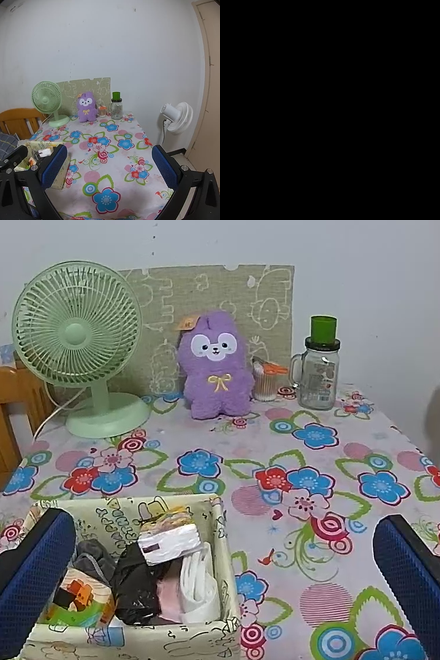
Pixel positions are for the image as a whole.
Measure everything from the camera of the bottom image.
The width of the purple plush toy at (216, 366) is 0.130m.
At its longest, the purple plush toy at (216, 366) measures roughly 0.218m.
